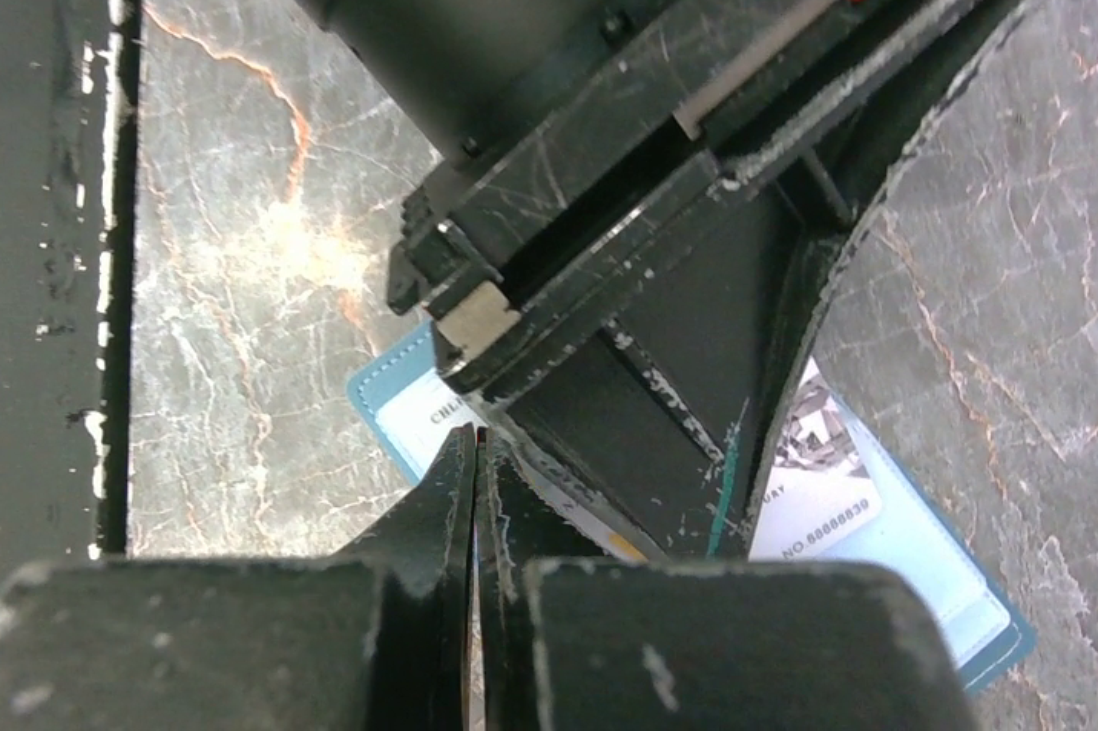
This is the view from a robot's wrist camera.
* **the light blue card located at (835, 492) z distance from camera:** 16.1 centimeters
